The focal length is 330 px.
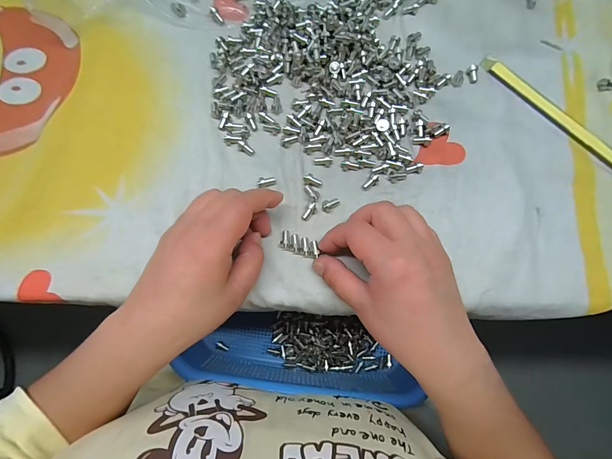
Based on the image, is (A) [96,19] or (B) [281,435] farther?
(A) [96,19]

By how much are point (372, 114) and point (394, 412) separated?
259 mm

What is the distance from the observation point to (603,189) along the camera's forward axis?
0.290m

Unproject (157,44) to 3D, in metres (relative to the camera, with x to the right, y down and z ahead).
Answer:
(-0.140, -0.175, 0.312)

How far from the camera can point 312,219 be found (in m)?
0.282

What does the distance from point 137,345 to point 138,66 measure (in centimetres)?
25.2

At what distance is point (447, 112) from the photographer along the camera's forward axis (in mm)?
303

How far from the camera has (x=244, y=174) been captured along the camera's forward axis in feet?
0.943

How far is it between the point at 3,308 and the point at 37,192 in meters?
1.035

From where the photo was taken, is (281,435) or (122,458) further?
(281,435)

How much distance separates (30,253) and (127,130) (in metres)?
0.130

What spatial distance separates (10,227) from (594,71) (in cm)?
54.1

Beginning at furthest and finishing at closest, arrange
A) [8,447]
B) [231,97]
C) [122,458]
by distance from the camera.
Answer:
[231,97]
[8,447]
[122,458]

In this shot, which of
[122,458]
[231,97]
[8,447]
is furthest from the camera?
[231,97]

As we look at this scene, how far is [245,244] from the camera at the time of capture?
25.5cm

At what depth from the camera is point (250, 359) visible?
390 millimetres

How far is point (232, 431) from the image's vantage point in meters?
0.213

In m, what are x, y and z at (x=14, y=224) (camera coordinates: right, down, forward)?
(-0.243, -0.004, 0.276)

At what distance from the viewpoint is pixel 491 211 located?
0.282 metres

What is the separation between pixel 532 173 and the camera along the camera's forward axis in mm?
291

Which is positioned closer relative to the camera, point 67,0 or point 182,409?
point 182,409

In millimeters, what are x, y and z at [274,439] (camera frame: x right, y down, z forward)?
(-20, 136, 213)

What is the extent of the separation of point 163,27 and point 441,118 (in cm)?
27.4
